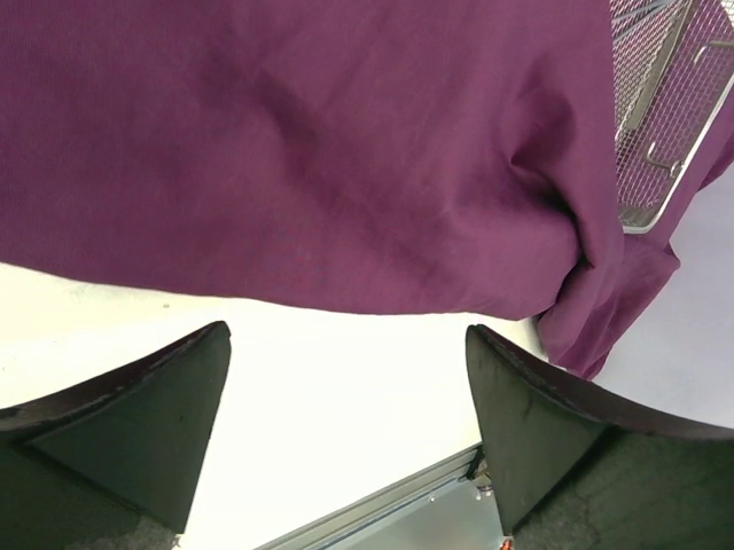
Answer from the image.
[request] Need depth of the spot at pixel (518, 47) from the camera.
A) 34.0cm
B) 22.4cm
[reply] B
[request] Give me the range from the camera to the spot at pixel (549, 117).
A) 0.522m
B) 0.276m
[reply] B
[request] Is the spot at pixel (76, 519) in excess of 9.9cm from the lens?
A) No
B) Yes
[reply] A
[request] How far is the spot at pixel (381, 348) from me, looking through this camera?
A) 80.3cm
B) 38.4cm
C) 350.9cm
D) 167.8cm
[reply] B
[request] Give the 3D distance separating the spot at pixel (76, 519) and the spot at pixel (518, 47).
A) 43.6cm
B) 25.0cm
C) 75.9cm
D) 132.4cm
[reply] B
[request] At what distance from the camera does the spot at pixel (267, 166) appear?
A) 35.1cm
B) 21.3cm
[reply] B
